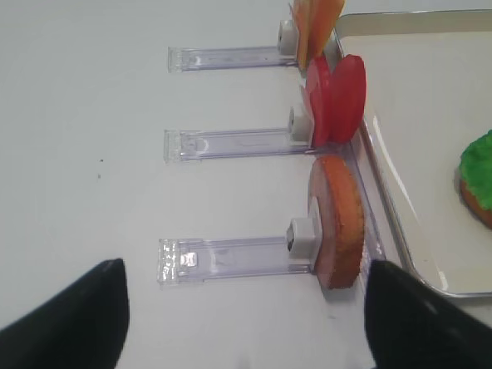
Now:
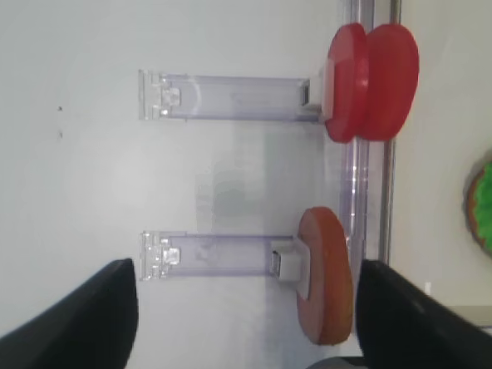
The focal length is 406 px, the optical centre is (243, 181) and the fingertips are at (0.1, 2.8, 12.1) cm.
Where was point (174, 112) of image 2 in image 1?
[191, 154]
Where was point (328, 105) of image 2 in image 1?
[308, 113]
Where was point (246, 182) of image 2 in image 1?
[251, 199]
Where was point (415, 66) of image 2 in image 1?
[363, 76]
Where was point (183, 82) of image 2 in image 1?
[197, 138]
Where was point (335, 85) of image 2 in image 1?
[311, 101]
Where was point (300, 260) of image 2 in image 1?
[312, 220]
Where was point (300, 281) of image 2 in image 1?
[314, 239]
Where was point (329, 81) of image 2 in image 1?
[307, 102]
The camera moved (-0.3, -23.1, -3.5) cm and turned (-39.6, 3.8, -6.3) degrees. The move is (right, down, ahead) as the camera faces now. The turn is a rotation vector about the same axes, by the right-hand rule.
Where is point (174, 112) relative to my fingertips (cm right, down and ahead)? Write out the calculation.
Same point in image 1: (191, 154)
Lens distortion: small
With the camera's turn undone = (191, 154) rotated by (39.6, -3.8, 6.3) degrees = (161, -217)
Shift in y = -217 - 112 = -329 px
Pixels from centre = -217 - 181 = -398 px
Depth = (focal length * move down - pixels from centre * move ahead) / shift = (406 * (-23.1) - (-398) * (-3.5)) / (-329) = (-9378.6 - 1393) / (-329) = -10771.6 / (-329) = 32.7 cm
Right of the camera = (x - centre x) * depth / focal length = (174 - 243) * 32.7 / 406 = -5.6 cm
Down from the camera = (y - centre y) * depth / focal length = (112 - 181) * 32.7 / 406 = -5.6 cm
Offset = (right, down, depth) - fingertips = (-5.6, -5.6, 32.7) - (0.1, 2.8, 12.1) = (-5.7, -8.4, 20.6) cm
Between the fingers? no
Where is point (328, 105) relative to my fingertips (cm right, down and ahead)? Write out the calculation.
Same point in image 1: (308, 113)
Lens distortion: small
With the camera's turn undone = (308, 113) rotated by (39.6, -3.8, 6.3) degrees = (336, -271)
Shift in y = -271 - 105 = -376 px
Pixels from centre = -271 - 181 = -452 px
Depth = (focal length * move down - pixels from centre * move ahead) / shift = (406 * (-23.1) - (-452) * (-3.5)) / (-376) = (-9378.6 - 1582) / (-376) = -10960.6 / (-376) = 29.2 cm
Right of the camera = (x - centre x) * depth / focal length = (328 - 243) * 29.2 / 406 = 6.1 cm
Down from the camera = (y - centre y) * depth / focal length = (105 - 181) * 29.2 / 406 = -5.5 cm
Offset = (right, down, depth) - fingertips = (6.1, -5.5, 29.2) - (0.1, 2.8, 12.1) = (6.0, -8.3, 17.1) cm
Between the fingers? no
